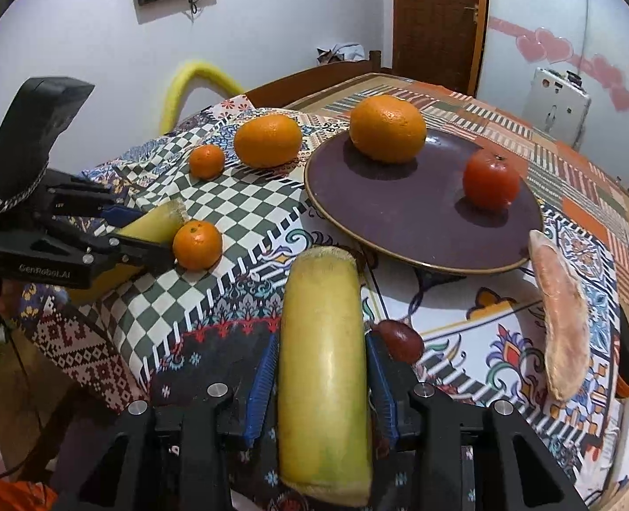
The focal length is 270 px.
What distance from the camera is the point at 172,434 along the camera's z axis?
6.0cm

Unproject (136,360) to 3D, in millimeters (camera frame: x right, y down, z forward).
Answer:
(-110, 62, 132)

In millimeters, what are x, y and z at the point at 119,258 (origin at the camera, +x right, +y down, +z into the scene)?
(-121, 0, 137)

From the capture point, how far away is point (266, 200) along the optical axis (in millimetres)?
219

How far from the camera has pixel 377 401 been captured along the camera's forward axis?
8.1cm

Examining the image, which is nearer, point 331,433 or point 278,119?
point 331,433

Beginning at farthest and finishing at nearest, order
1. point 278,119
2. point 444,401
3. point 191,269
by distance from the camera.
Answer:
point 278,119
point 191,269
point 444,401

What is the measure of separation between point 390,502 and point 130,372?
16.8cm

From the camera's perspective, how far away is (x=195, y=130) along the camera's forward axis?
1.193ft

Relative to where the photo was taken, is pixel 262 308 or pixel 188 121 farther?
pixel 188 121

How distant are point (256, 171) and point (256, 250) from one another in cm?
10.6

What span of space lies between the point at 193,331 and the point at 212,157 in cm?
17.0

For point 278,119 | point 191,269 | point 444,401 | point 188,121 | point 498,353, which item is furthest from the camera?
point 188,121

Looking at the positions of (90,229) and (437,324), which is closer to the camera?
(437,324)

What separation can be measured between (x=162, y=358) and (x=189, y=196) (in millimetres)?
157

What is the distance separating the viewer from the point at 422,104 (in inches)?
32.19

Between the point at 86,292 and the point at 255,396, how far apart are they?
0.167 m

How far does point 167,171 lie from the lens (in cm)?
27.7

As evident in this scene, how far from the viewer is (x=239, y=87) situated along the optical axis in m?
1.245

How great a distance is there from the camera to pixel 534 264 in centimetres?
12.4

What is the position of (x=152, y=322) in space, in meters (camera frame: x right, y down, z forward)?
(-0.103, 0.041, 0.147)

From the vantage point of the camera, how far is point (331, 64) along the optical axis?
2.881 feet
